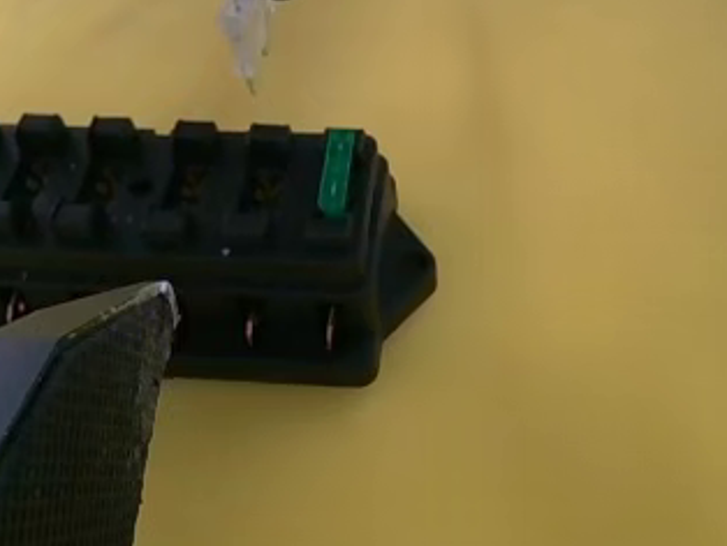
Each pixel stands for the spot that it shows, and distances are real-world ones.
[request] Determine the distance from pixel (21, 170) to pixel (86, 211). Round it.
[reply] 0.02 m
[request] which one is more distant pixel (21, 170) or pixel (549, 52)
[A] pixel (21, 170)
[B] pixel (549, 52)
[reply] [B]
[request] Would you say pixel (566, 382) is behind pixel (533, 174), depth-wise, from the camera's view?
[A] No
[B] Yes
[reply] [A]
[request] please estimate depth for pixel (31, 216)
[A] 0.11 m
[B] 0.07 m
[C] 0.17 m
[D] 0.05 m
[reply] [C]
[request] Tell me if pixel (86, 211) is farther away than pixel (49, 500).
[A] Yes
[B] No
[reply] [A]
